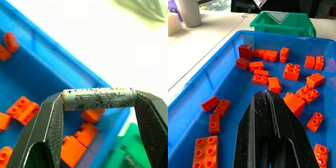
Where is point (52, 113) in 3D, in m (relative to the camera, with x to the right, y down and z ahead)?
(-0.015, 0.014, 0.070)

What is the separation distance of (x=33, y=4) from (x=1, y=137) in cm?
24.6

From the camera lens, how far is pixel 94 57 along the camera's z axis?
0.918 feet

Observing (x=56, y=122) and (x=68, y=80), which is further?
(x=68, y=80)

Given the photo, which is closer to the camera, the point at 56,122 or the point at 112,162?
the point at 56,122

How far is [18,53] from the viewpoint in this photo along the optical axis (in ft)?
0.77

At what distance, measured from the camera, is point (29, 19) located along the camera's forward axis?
7.69 inches

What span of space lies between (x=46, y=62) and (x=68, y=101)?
154 millimetres

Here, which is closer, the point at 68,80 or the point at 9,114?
the point at 9,114

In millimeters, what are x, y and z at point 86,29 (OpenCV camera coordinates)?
(5, -112, 301)

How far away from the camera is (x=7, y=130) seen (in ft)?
0.61

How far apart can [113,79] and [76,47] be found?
0.299 feet

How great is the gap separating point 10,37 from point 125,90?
0.21 meters

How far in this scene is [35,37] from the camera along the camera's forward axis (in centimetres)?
20.6

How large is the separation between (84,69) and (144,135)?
0.12 m

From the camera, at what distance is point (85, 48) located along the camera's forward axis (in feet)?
0.93

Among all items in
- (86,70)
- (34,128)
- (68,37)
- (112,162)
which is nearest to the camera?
(34,128)

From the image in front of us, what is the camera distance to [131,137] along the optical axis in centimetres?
16.1

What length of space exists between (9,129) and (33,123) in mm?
147

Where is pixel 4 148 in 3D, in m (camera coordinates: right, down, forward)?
(-0.090, 0.074, 0.165)

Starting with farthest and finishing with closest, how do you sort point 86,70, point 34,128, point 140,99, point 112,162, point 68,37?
point 68,37
point 86,70
point 112,162
point 140,99
point 34,128

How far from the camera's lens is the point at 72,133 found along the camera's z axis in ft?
0.66

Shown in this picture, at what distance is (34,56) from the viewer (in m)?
0.24
